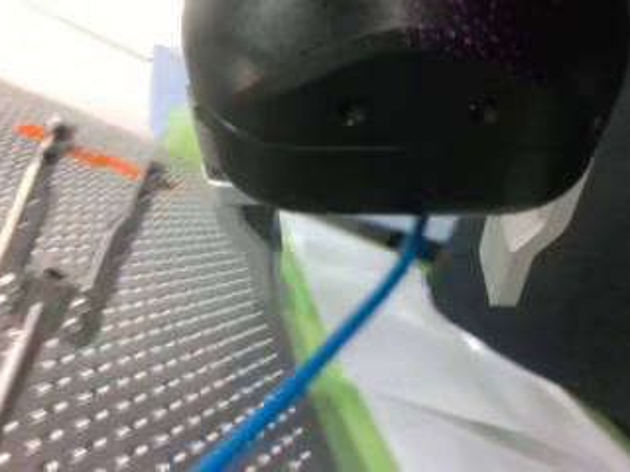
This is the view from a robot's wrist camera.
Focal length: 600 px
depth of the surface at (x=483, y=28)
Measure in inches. Roughly 2.9 in.
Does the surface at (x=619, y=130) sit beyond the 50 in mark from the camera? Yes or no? No
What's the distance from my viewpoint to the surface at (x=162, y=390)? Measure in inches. Somewhere near 13.7 in.
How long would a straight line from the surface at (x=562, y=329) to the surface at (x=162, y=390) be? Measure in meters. Looks like 0.563 m.
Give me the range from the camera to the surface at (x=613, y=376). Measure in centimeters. Maybe 70.4 cm.
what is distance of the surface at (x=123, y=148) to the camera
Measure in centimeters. 71.5 cm, roughly.
